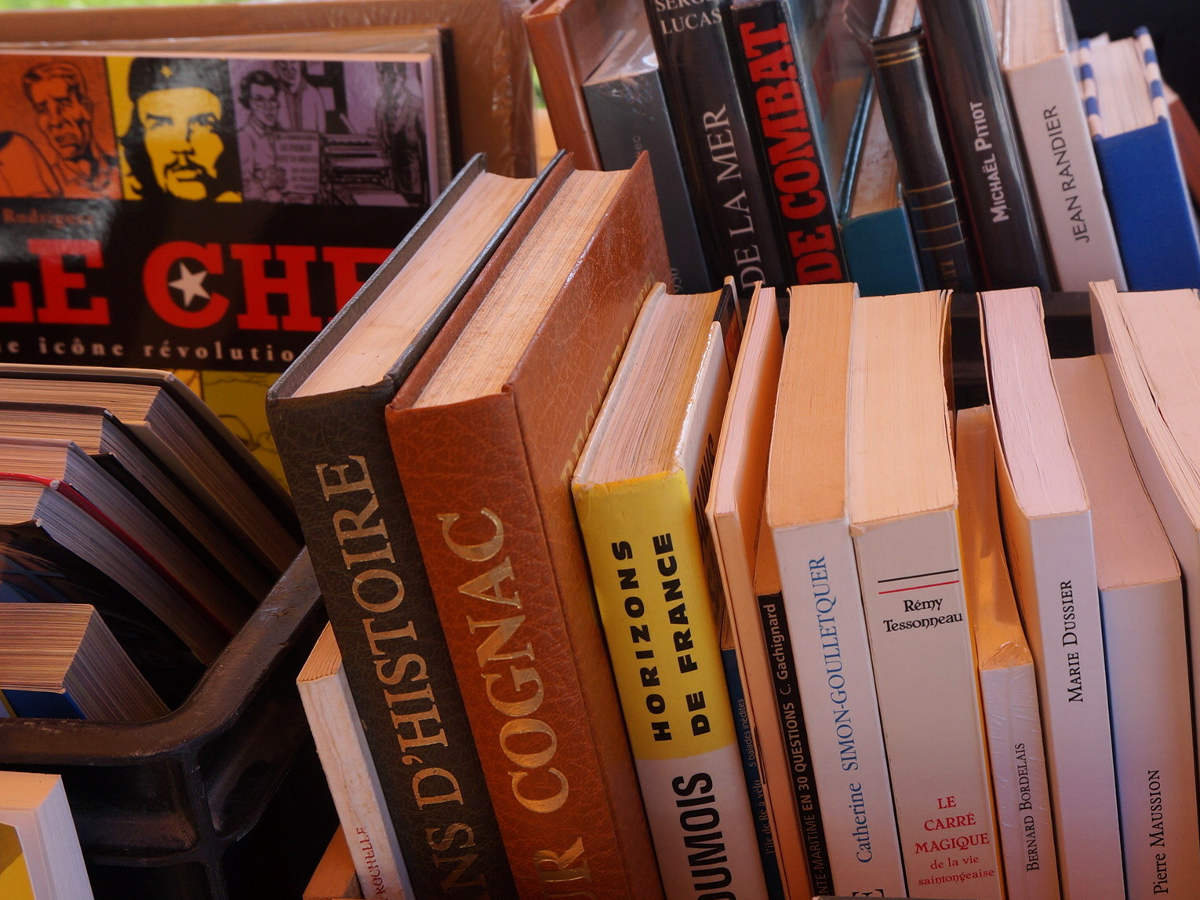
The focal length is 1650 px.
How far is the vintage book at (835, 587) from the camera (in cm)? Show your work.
Opposite edges: (801, 286), (851, 896)
Real size ≈ 21.7 cm
Size in pixels = √((851 − 801)² + (896 − 286)²) = 612 px
Distance from the camera = focal length × real size ÷ size in pixels = 1650 × 21.7 ÷ 612 = 58.5 cm
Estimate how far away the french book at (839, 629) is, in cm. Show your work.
Opposite edges: (797, 288), (851, 893)
Real size ≈ 21.6 cm
Size in pixels = √((851 − 797)² + (893 − 288)²) = 607 px
Distance from the camera = focal length × real size ÷ size in pixels = 1650 × 21.6 ÷ 607 = 58.7 cm
